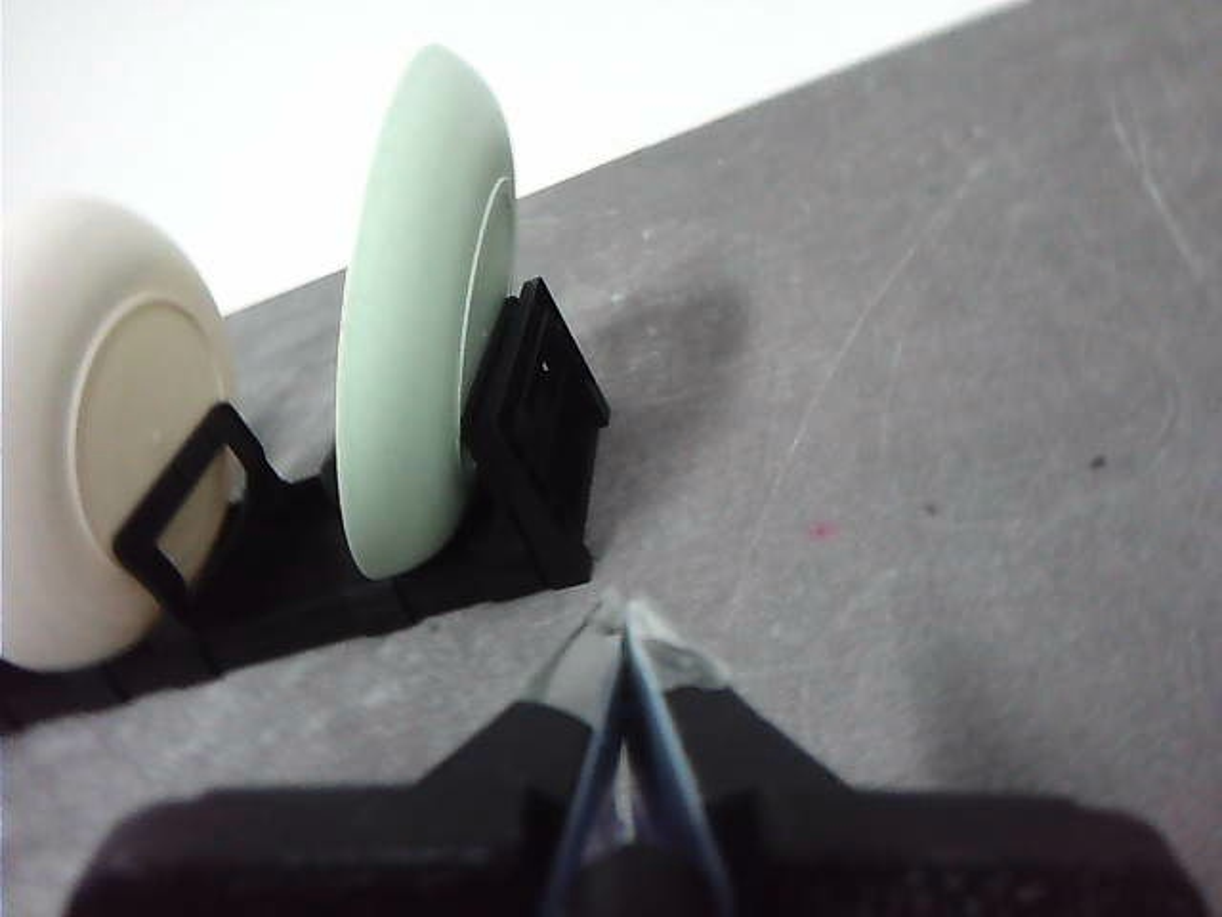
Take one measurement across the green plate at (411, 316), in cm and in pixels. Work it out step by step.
Physical span ≈ 17.8 cm
Opposite edges: (366, 576), (474, 72)
Apparent span = √((474 - 366)² + (576 - 72)²) = 515 px
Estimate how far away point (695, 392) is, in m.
0.41
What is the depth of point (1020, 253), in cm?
38.4
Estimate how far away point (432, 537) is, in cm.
30.6
